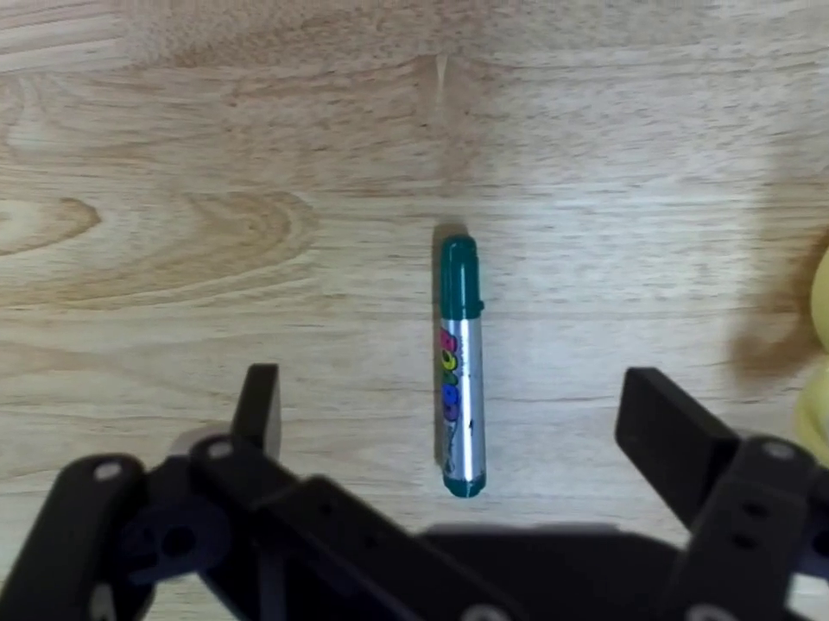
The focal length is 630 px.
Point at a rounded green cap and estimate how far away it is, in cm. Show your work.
Location: (458, 268)
Endpoints: (461, 235), (461, 319)
Apparent span = 319 − 235 = 84 px
Real span ≈ 3.5 cm
Depth = focal length × real span / apparent span = 630 × 3.5 / 84 = 26.2 cm
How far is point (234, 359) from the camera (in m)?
0.294
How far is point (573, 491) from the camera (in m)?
0.302
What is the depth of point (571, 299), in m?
0.273
